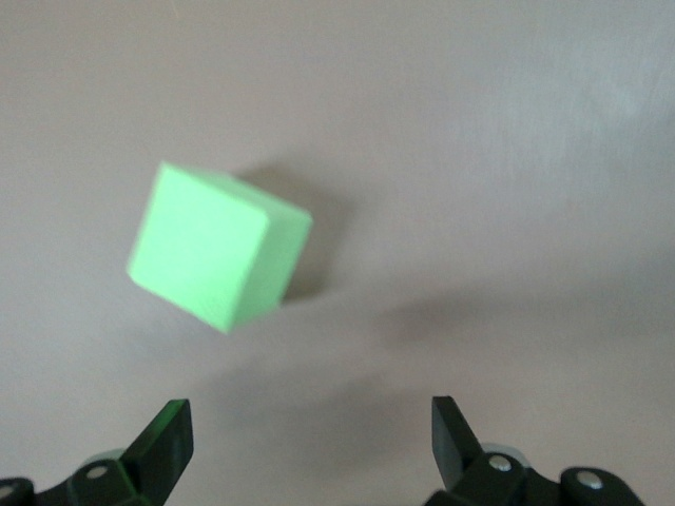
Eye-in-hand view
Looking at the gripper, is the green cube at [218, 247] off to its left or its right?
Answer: left
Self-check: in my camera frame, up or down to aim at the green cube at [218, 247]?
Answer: up
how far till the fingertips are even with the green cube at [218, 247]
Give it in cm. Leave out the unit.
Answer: 2.1
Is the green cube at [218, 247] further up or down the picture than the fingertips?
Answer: up
